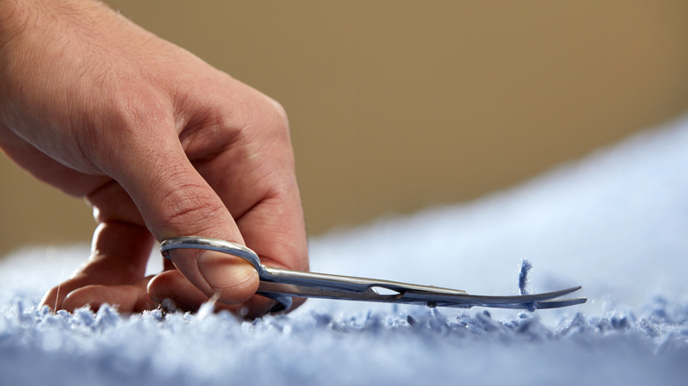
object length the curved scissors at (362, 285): 0.140 m.
